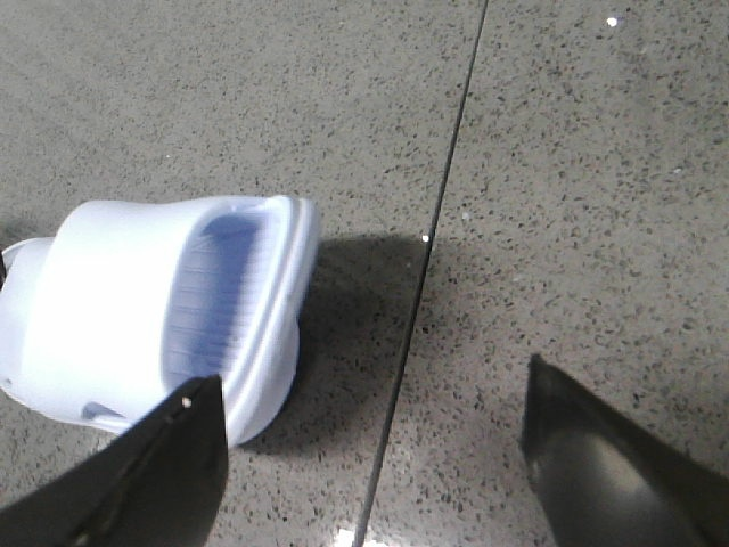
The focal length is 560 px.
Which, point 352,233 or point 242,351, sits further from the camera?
point 352,233

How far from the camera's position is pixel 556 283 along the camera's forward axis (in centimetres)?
22.5

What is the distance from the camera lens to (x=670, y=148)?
0.23 meters

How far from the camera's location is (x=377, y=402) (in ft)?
0.79

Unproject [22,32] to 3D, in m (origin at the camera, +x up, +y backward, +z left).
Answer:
(0.248, -0.615, 0.369)

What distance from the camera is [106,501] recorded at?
71mm

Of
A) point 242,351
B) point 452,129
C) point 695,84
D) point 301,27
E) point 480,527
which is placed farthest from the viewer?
point 301,27

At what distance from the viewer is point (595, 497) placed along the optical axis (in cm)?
8.5

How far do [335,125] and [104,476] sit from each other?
0.27 metres

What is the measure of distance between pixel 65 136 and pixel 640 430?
1.627 ft

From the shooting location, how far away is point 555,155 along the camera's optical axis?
0.25 metres

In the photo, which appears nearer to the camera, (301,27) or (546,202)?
(546,202)

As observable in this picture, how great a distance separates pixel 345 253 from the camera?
0.28 meters

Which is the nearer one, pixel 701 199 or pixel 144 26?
pixel 701 199

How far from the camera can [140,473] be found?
0.08 m

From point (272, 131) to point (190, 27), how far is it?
0.17 m

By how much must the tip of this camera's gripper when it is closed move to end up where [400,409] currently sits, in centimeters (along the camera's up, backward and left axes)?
(-3.0, -11.7, -1.3)

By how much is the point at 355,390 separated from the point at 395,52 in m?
0.20

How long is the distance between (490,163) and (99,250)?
0.567ft

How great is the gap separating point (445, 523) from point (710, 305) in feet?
0.40

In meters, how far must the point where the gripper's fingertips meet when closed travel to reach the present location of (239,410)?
0.08

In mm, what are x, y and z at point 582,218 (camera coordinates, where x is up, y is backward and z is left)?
(17, -232, -91)

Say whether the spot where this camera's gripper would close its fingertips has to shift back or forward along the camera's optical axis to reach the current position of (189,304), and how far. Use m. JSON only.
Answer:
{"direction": "forward", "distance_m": 0.089}

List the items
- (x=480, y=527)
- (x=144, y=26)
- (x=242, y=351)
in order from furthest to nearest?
(x=144, y=26) → (x=480, y=527) → (x=242, y=351)

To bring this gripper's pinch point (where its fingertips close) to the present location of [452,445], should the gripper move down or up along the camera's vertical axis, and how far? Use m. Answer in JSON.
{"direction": "down", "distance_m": 0.039}

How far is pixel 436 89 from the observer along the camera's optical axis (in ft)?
0.98

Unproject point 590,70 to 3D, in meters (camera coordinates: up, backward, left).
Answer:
(0.087, -0.260, -0.106)
